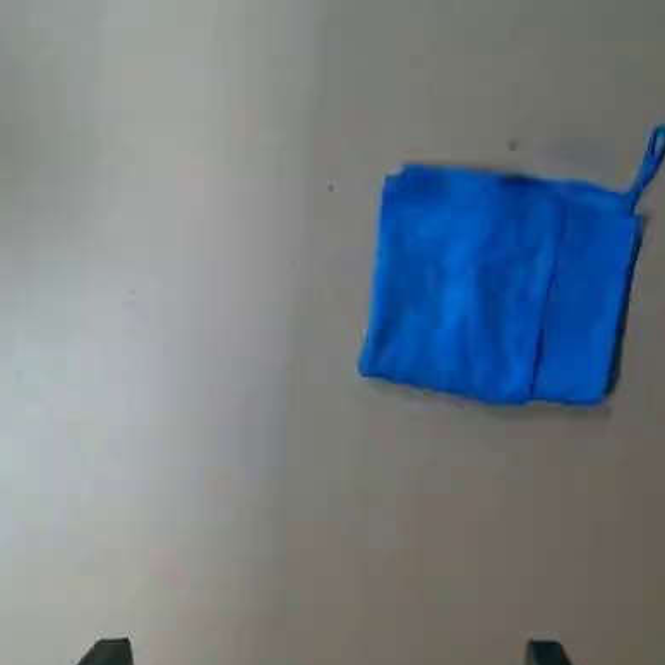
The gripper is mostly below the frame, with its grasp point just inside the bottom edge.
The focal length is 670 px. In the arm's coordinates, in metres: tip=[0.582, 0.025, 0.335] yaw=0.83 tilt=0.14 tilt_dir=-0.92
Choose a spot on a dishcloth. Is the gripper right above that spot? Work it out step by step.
Dishcloth: at (504, 287)
Spot straight below the gripper: (371, 377)
Error right in the picture ≈ 0.091 m
Error up in the picture ≈ 0.063 m
Picture right, in the arm's axes = (cos(yaw), sin(yaw)) = (cos(0.83), sin(0.83)) = (0.675, 0.738)
Picture up, in the arm's axes = (-sin(yaw), cos(yaw)) = (-0.738, 0.675)
Move = error right × picture right + error up × picture up = 0.091 × (0.675, 0.738) + 0.063 × (-0.738, 0.675) = (0.015, 0.110) m
Target = tip + move = (0.582, 0.025) + (0.015, 0.110) = (0.597, 0.135) m
Distance to move = √(0.015² + 0.110²) = 0.111 m
Lined up (within 0.02 m)? 0.111 ≥ 0.02, so no
